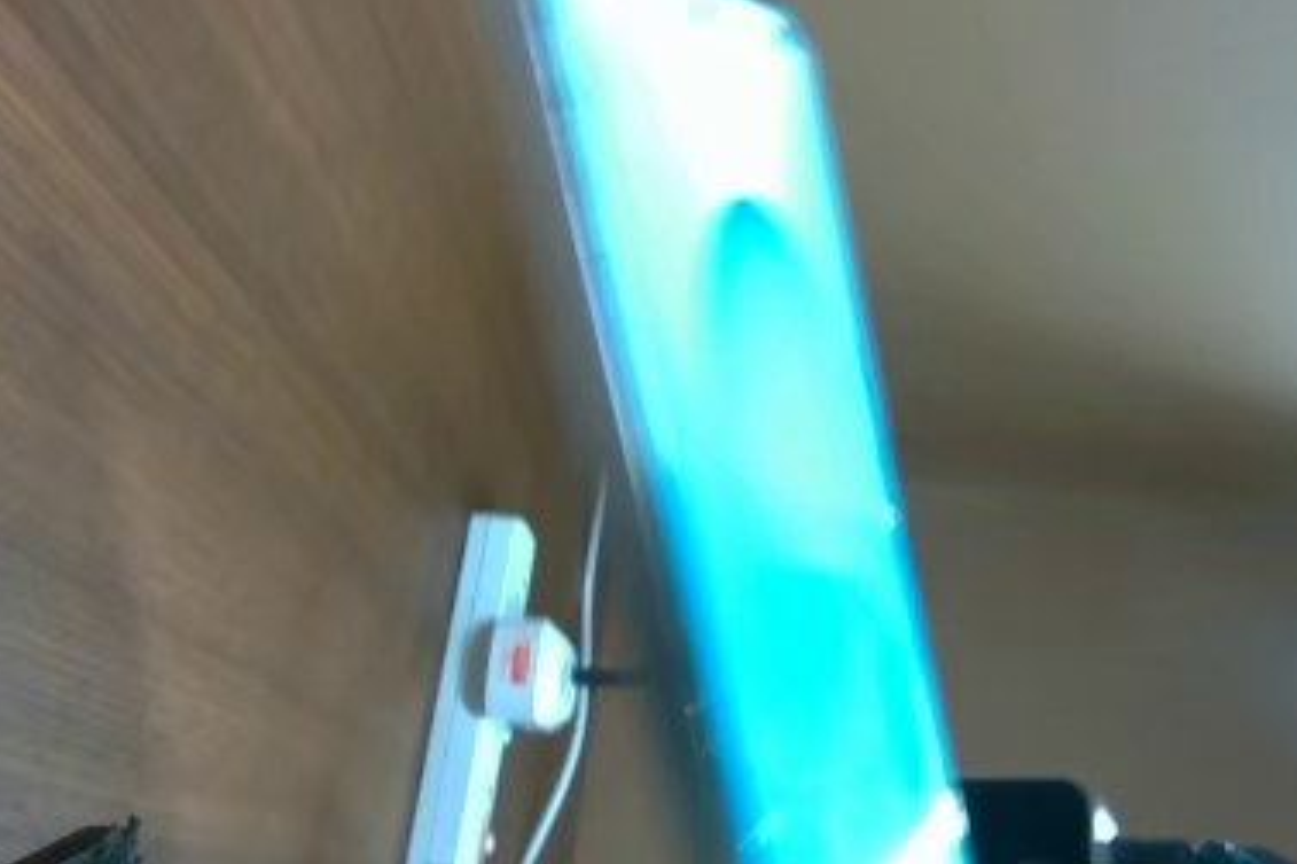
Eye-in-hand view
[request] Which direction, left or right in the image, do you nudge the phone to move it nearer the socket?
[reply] left
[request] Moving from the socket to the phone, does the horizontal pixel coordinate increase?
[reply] yes
